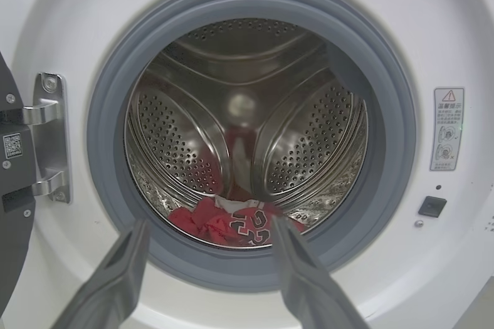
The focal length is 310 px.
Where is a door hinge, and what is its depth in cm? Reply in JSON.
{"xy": [43, 116], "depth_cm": 29.8}
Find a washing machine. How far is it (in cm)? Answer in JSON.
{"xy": [385, 111], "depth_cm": 29.0}
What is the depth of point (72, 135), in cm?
33.3
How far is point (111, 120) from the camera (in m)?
0.322
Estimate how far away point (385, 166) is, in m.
0.316
